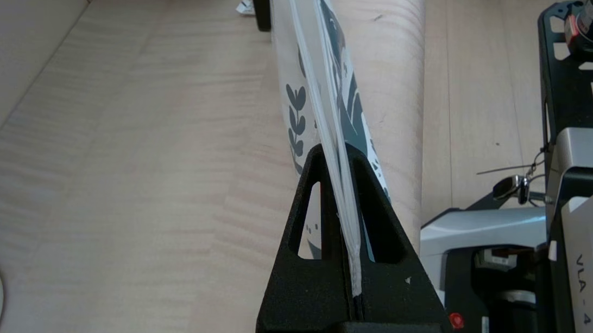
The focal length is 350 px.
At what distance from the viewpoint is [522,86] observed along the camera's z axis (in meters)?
1.12

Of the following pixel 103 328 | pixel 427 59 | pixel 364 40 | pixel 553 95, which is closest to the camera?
pixel 103 328

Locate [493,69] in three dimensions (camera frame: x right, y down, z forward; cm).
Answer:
(65.8, -32.5, 116.4)

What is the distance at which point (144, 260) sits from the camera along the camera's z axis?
0.762ft

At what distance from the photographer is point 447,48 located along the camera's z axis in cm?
123.8

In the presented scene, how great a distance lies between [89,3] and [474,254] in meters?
0.75

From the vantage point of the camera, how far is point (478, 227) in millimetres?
653

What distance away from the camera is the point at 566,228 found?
35.1 centimetres

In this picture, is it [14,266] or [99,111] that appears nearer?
[14,266]

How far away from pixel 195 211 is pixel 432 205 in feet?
2.80

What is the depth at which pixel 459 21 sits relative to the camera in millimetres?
1293

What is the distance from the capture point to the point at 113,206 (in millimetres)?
256

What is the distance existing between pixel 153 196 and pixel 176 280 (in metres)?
0.07

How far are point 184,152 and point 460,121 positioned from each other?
1009 millimetres

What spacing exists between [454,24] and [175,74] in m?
1.28

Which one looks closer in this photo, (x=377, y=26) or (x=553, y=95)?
(x=377, y=26)

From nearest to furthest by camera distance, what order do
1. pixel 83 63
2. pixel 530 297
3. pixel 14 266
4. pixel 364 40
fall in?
pixel 14 266 → pixel 364 40 → pixel 83 63 → pixel 530 297

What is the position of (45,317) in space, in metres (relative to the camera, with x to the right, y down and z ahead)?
(-0.155, 0.093, 0.223)

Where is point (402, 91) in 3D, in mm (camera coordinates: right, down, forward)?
(82, -57, 271)

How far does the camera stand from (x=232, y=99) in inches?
11.34

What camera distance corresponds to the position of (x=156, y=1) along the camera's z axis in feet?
1.20

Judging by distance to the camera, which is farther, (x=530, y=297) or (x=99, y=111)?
(x=530, y=297)

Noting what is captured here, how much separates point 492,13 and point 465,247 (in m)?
1.03
